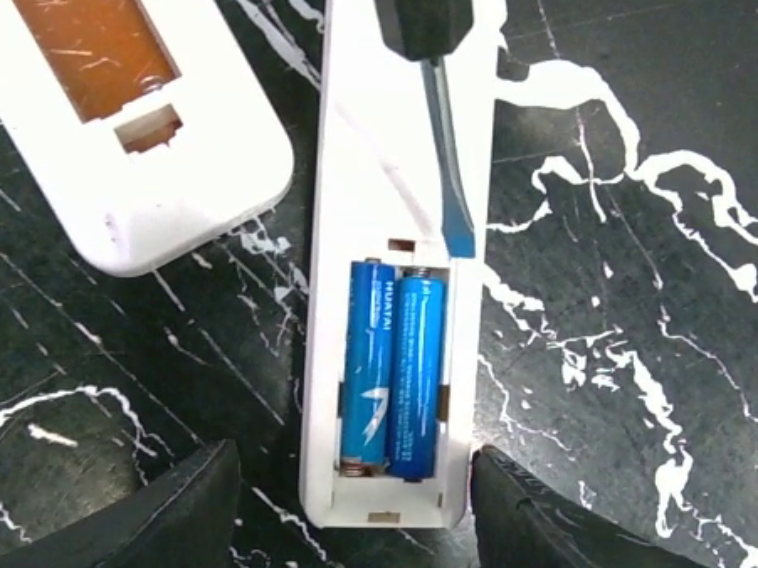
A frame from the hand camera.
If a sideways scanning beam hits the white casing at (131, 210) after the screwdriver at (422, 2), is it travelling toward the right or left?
Left.
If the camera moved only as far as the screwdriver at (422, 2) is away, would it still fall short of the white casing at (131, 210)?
Yes.
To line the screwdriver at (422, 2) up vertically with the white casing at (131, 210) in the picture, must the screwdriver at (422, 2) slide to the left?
Yes.
